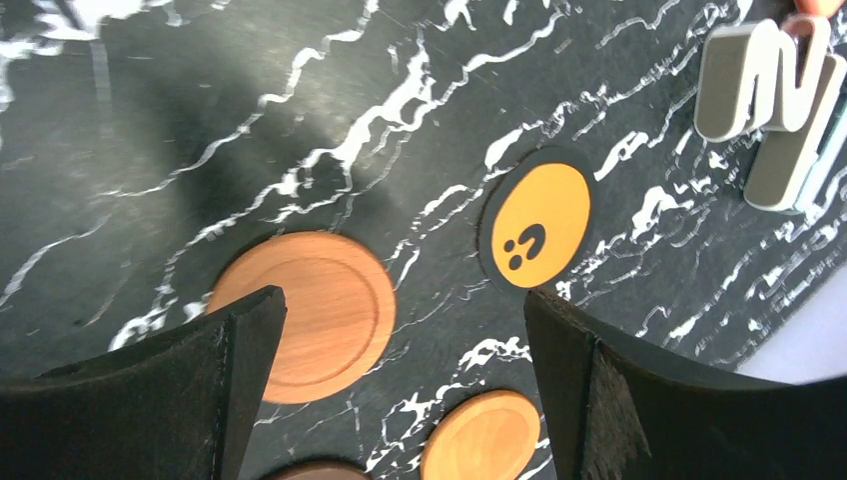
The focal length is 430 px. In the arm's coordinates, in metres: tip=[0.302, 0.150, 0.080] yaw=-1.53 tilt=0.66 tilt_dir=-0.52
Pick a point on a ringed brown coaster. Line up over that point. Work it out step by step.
Ringed brown coaster: at (331, 277)
Where the gripper would land: (354, 242)
Offset right in the image ~ -0.012 m
Offset up in the image ~ -0.016 m
Image right, in the arm's axes = (cos(yaw), sin(yaw)) = (cos(-1.53), sin(-1.53)) = (0.041, -0.999)
Image up, in the arm's axes = (-sin(yaw), cos(yaw)) = (0.999, 0.041)
Move = offset right * image right + offset up * image up = -0.012 * (0.041, -0.999) + (-0.016) * (0.999, 0.041) = (-0.016, 0.011) m
Goal = tip + move = (0.302, 0.150) + (-0.016, 0.011) = (0.286, 0.161) m
Distance to move = sqrt((-0.016)**2 + 0.011**2) = 0.019 m
Lined up before moving (within 0.02 m)? 0.019 < 0.02, so yes
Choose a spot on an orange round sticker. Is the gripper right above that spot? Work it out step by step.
Orange round sticker: at (536, 215)
Where the gripper would land: (354, 242)
Offset right in the image ~ 0.108 m
Offset up in the image ~ 0.002 m
Image right, in the arm's axes = (cos(yaw), sin(yaw)) = (cos(-1.53), sin(-1.53)) = (0.041, -0.999)
Image up, in the arm's axes = (-sin(yaw), cos(yaw)) = (0.999, 0.041)
Move = offset right * image right + offset up * image up = 0.108 * (0.041, -0.999) + 0.002 * (0.999, 0.041) = (0.006, -0.108) m
Goal = tip + move = (0.302, 0.150) + (0.006, -0.108) = (0.308, 0.042) m
Distance to move = sqrt(0.006**2 + (-0.108)**2) = 0.108 m
Lined up (within 0.02 m)? 0.108 >= 0.02, so no
